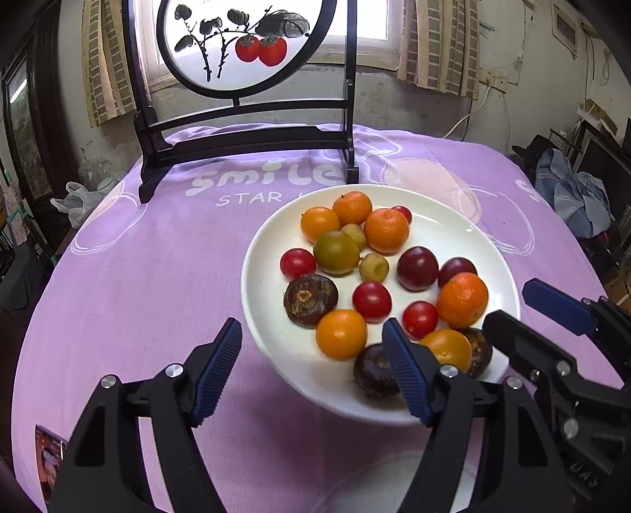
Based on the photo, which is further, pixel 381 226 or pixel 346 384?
pixel 381 226

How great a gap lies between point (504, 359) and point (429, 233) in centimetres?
16.5

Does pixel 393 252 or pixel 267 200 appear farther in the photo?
pixel 267 200

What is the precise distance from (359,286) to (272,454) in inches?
5.56

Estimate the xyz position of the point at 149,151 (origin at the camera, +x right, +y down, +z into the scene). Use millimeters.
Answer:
(-288, -185, 325)

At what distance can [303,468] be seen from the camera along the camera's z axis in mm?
119

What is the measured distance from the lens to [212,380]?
7.6 cm

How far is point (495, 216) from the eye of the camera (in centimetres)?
28.8

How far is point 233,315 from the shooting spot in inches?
7.88

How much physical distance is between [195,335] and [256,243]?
99 millimetres

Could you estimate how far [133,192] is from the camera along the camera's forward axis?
0.338 meters

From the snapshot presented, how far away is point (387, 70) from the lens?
72.2 centimetres

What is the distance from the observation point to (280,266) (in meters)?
0.224

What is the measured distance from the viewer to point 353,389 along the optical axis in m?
0.149

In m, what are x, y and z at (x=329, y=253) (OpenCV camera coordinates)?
(0.012, -0.003, 0.206)

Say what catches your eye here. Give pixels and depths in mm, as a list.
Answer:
- purple tablecloth (156,277): 222 mm
- white plate (267,301): 193 mm

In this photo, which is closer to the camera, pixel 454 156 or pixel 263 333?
pixel 263 333

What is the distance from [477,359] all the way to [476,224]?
210mm
